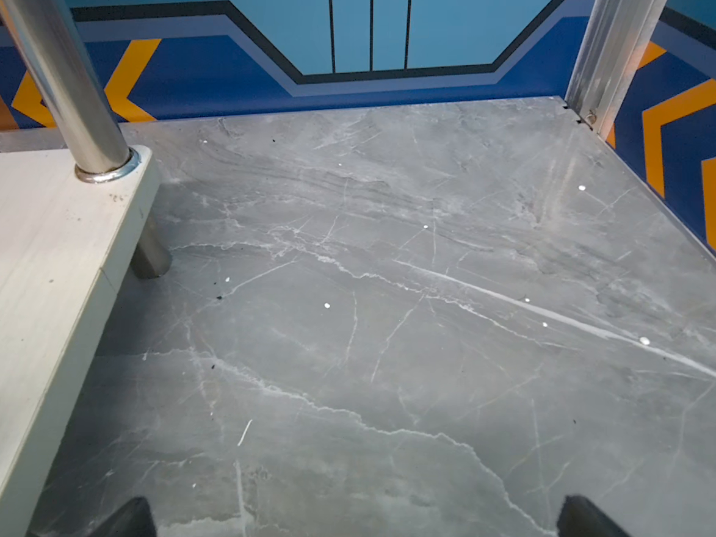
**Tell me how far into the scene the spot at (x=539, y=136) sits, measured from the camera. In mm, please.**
roughly 362 millimeters

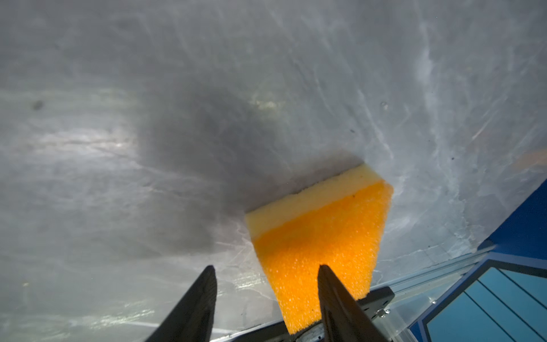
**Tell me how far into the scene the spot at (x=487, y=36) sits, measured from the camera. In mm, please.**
roughly 88 millimeters

